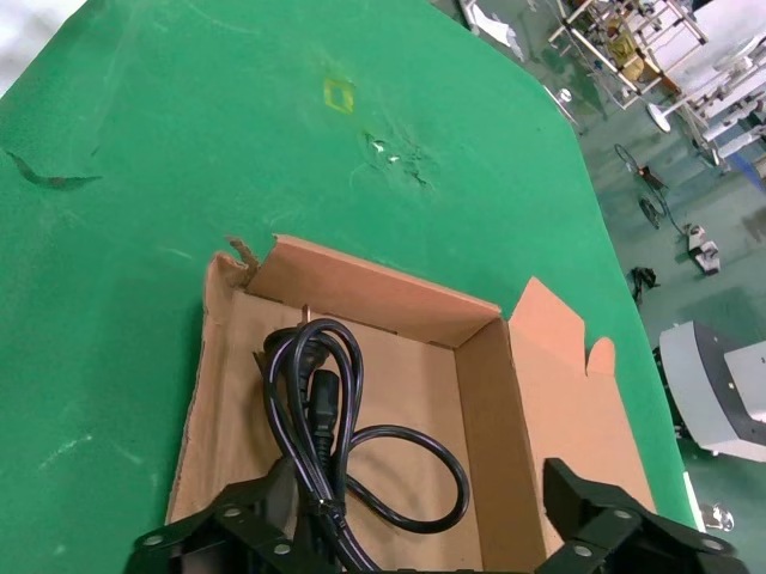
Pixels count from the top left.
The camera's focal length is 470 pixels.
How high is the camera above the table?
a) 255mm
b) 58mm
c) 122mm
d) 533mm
a
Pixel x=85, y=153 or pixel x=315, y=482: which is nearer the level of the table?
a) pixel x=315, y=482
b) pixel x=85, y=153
b
